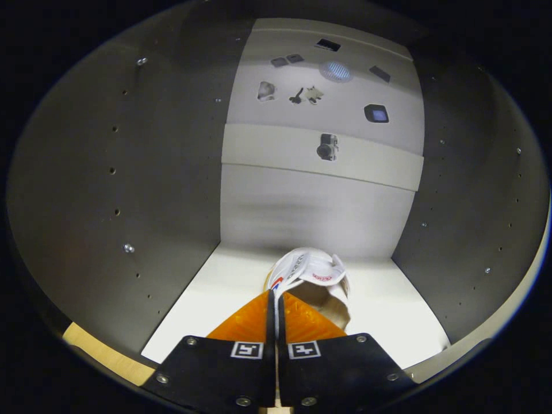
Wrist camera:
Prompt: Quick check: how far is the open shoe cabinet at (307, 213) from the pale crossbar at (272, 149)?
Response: 5.1 in or so.

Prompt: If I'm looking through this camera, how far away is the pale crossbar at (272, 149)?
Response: It's 11.1 in away.

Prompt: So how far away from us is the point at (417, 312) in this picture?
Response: Looks like 6.5 in.

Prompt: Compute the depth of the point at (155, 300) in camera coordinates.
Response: Roughly 5.4 in from the viewpoint.

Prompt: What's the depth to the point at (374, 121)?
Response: Its depth is about 9.8 in.

